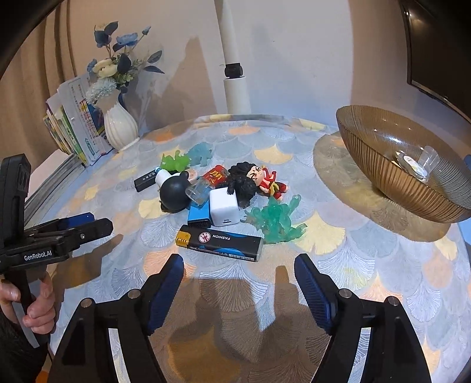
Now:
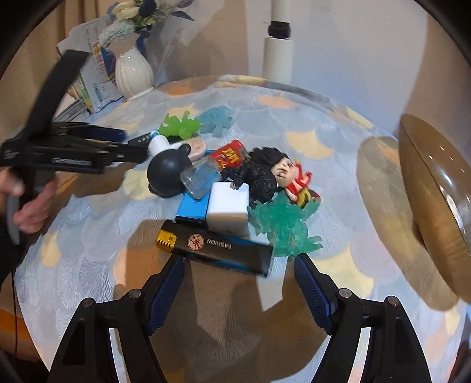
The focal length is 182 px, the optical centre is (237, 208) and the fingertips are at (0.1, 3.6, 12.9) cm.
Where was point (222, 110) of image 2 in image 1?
[203, 145]
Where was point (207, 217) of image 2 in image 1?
[211, 214]
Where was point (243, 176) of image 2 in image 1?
[233, 185]
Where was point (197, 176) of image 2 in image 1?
[197, 189]
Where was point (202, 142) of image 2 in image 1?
[194, 171]
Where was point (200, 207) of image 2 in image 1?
[204, 211]
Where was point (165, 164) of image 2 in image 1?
[172, 186]
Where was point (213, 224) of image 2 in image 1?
[216, 218]
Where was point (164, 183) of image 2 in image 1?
[174, 200]
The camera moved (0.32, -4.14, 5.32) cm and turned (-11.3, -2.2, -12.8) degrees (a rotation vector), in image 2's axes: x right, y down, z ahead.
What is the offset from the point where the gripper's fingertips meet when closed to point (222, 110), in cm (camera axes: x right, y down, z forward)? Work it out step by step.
In image 1: (203, 145)
Lens distortion: too large to triangulate
Depth ~ 18.9 cm
Right of the camera ~ -1.8 cm
Down from the camera ~ -11.3 cm
From the fingertips = (right, down, depth) - fingertips = (-1.8, -11.3, 18.9) - (0.1, 3.6, 12.9) = (-1.9, -14.9, 6.0) cm
Between the fingers? no
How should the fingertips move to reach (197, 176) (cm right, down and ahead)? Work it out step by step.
In image 1: (197, 189)
Lens distortion: small
With the camera's turn undone = (197, 189) rotated by (11.3, 2.2, 12.8) degrees = (212, 144)
Parallax in y = 144 - 176 = -32 px
Pixels from centre = 144 - 208 = -64 px
Depth = (focal length * move down - pixels from centre * move ahead) / parallax = (182 * (-4.14) - (-64) * 5.32) / (-32) = (-753.48 - (-340.48)) / (-32) = -413 / (-32) = 12.9 cm
Right of the camera = (x - centre x) * depth / focal length = (197 - 237) * 12.9 / 182 = -2.8 cm
Down from the camera = (y - centre y) * depth / focal length = (176 - 208) * 12.9 / 182 = -2.3 cm
From the fingertips = (right, down, depth) - fingertips = (-2.8, -2.3, 12.9) - (0.1, 3.6, 12.9) = (-2.9, -5.9, 0.0) cm
Between the fingers? no
